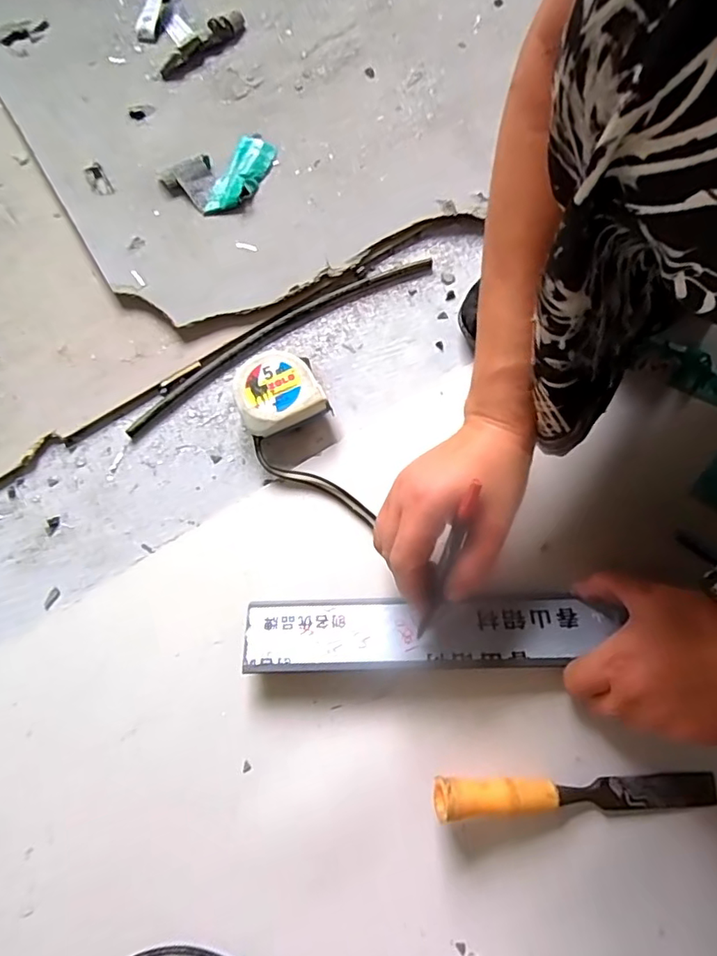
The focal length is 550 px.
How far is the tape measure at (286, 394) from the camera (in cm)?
46.6
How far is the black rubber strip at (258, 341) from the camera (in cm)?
49.8
